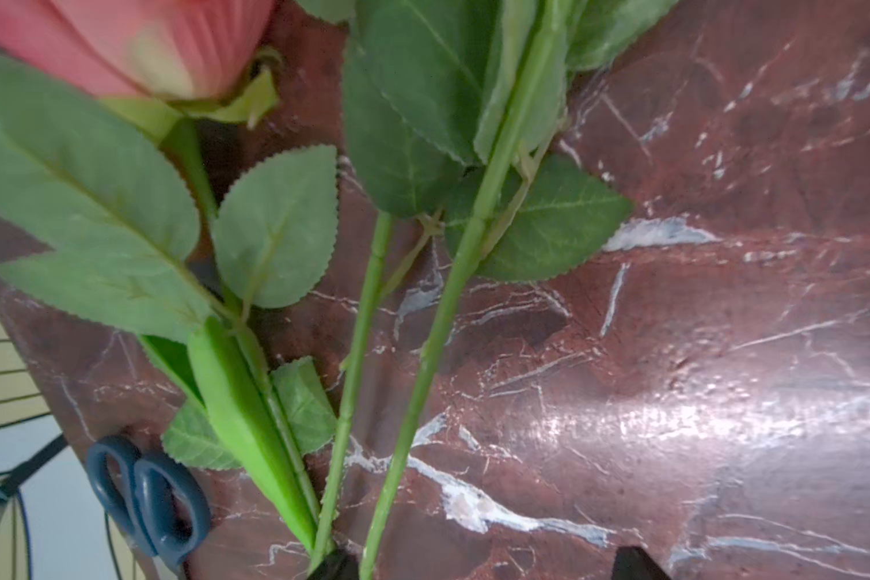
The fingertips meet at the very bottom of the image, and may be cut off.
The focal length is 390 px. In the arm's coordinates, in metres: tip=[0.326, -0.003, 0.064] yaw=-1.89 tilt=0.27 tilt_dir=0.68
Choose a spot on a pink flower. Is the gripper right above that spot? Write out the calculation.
Pink flower: pixel (169, 49)
Spot straight below the gripper: (516, 445)
Error right in the image ≈ -0.078 m
Error up in the image ≈ 0.110 m
Image right, in the arm's axes = (cos(yaw), sin(yaw)) = (cos(-1.89), sin(-1.89)) = (-0.314, -0.949)
Image up, in the arm's axes = (-sin(yaw), cos(yaw)) = (0.949, -0.314)
Move = error right × image right + error up × image up = -0.078 × (-0.314, -0.949) + 0.110 × (0.949, -0.314) = (0.129, 0.039) m
Goal = tip + move = (0.326, -0.003) + (0.129, 0.039) = (0.455, 0.036) m
Length of the move = √(0.129² + 0.039²) = 0.135 m
Lined up (within 0.02 m)? 0.135 ≥ 0.02, so no
